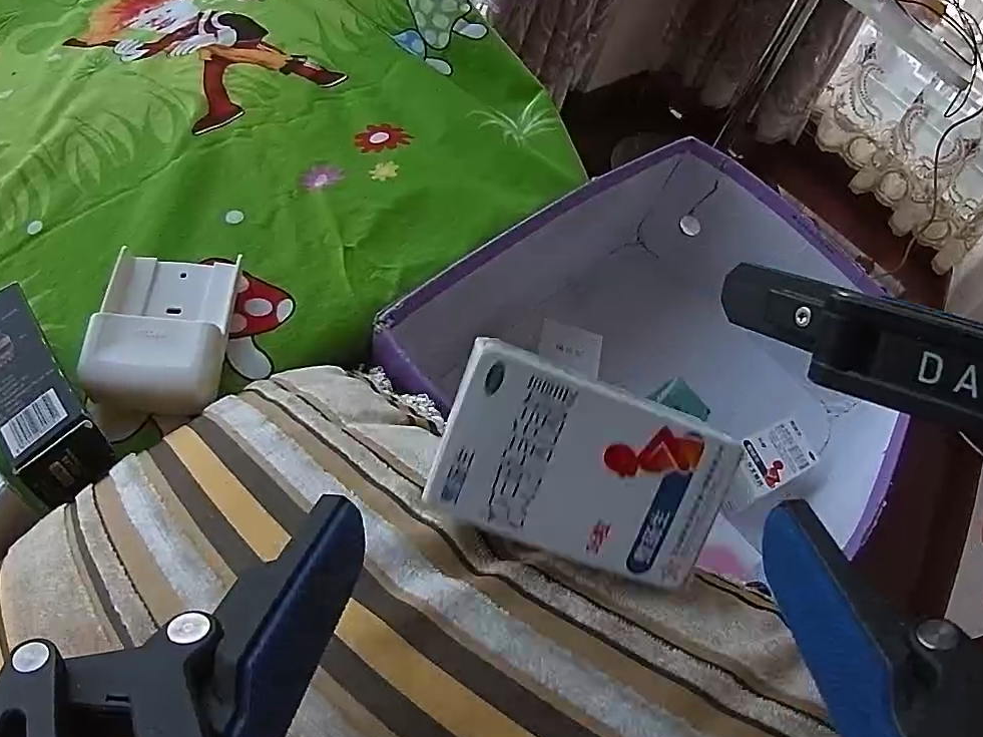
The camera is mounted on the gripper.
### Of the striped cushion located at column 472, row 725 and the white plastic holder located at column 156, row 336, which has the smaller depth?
striped cushion

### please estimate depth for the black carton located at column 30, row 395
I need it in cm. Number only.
16.2

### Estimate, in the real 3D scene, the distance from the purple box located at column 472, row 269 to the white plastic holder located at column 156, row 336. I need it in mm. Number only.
158

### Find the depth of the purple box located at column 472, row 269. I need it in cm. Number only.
31.1

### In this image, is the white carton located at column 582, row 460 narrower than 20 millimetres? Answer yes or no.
No.

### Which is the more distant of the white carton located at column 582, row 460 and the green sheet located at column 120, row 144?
green sheet

